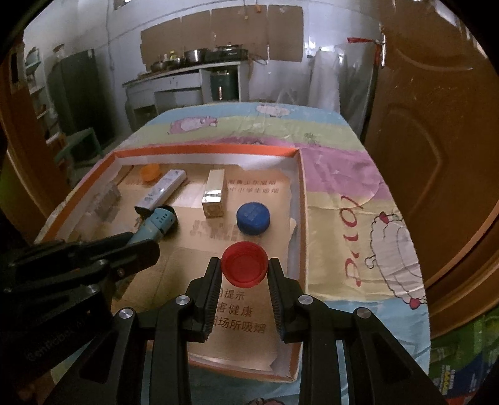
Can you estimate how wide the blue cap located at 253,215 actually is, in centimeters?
Width-wise, the blue cap located at 253,215 comes in at 2.9 cm.
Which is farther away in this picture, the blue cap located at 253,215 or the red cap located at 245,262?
Comparing how far the blue cap located at 253,215 and the red cap located at 245,262 are from the camera, the farther is the blue cap.
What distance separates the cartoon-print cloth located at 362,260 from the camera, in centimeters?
The estimated depth of the cartoon-print cloth located at 362,260 from the camera is 15.0 cm.
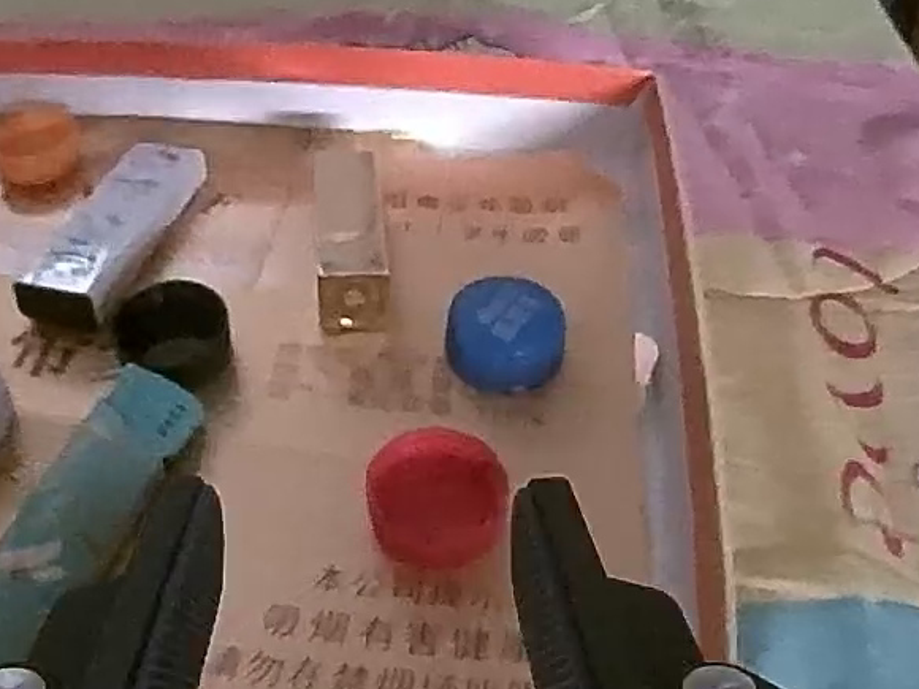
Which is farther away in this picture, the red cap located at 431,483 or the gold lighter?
Comparing how far the red cap located at 431,483 and the gold lighter are from the camera, the farther is the gold lighter.
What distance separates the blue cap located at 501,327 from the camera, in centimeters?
The estimated depth of the blue cap located at 501,327 from the camera is 23.4 cm.
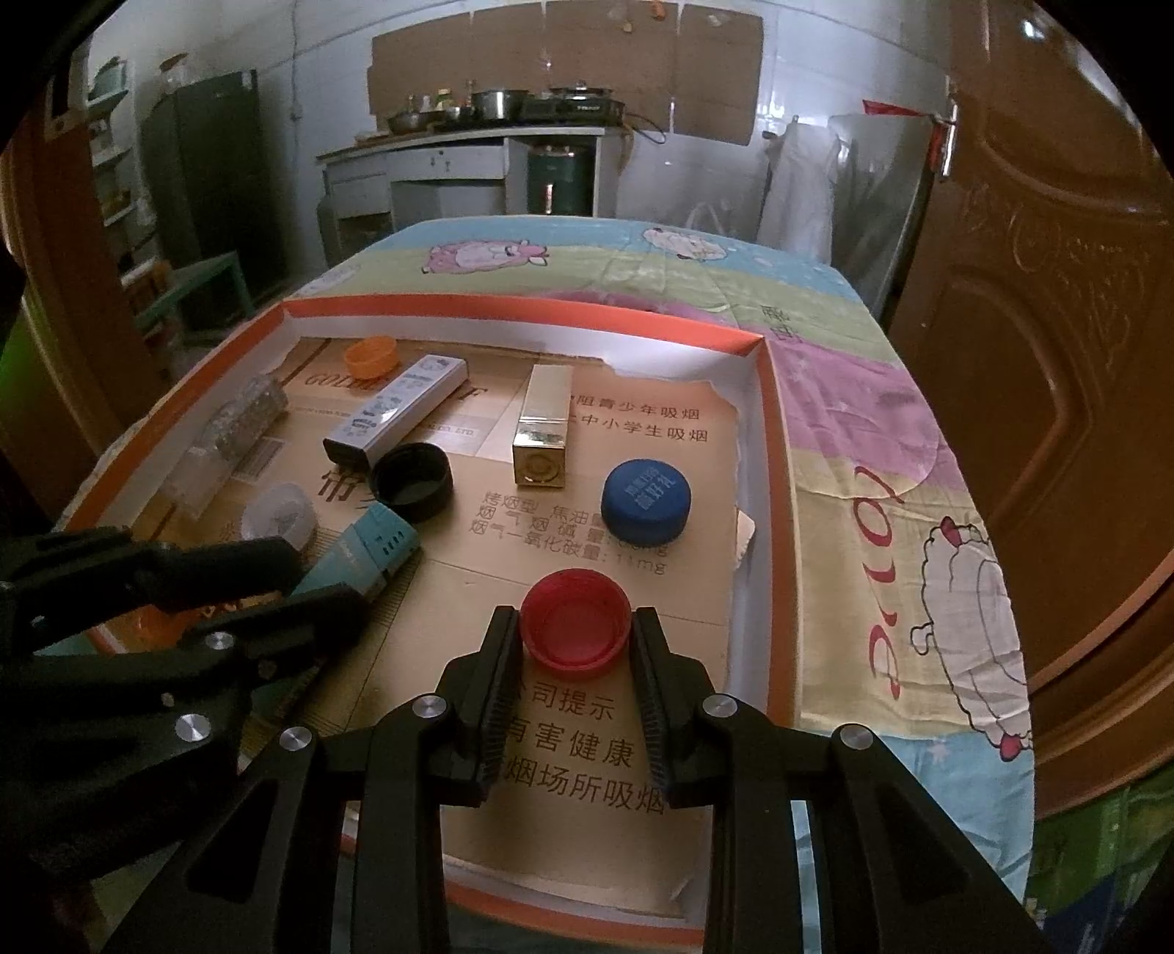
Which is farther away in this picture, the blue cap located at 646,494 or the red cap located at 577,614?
Comparing how far the blue cap located at 646,494 and the red cap located at 577,614 are from the camera, the farther is the blue cap.
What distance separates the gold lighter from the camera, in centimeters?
The estimated depth of the gold lighter from the camera is 15.2 cm.
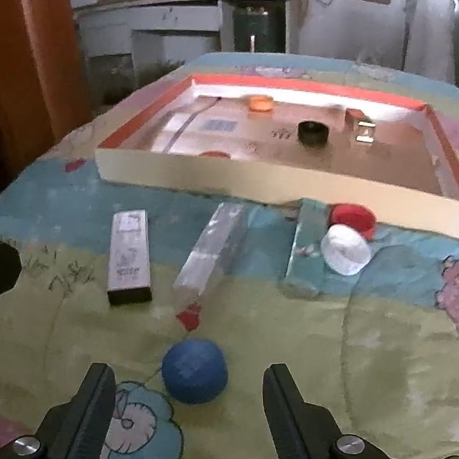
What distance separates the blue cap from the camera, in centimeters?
The estimated depth of the blue cap from the camera is 16.5 cm.
